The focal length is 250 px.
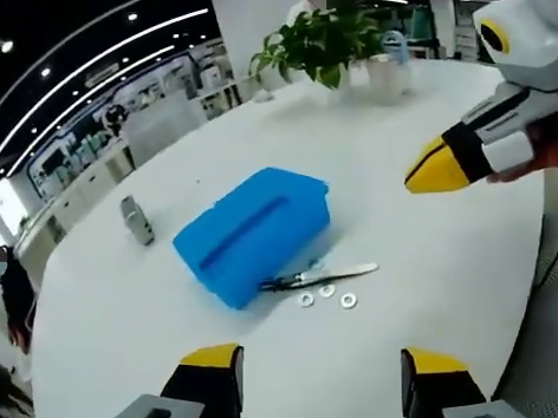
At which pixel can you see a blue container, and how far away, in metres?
(252,230), 0.334 metres

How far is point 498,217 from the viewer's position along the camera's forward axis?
0.21 m

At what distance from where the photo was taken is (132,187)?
734 millimetres

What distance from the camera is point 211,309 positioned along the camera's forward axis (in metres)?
0.26

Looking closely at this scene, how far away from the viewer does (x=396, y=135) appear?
434 millimetres

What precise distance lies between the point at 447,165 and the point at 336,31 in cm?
58.0

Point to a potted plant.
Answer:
[324,39]

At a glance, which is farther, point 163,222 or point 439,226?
point 163,222

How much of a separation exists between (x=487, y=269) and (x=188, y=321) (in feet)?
1.07

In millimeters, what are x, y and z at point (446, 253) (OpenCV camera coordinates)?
(167, 43, 208)

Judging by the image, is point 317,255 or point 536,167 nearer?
point 536,167

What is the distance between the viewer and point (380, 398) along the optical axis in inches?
5.29

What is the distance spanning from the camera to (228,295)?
0.739ft

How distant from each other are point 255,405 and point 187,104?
1.72m

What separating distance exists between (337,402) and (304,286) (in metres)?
0.12

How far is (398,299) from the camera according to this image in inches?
7.61

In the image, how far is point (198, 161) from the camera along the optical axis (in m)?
0.65

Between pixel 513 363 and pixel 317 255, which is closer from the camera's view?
pixel 513 363

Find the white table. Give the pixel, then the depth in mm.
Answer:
[454, 253], 204 mm

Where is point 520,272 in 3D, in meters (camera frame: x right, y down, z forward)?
(0.233, 0.059, 0.152)
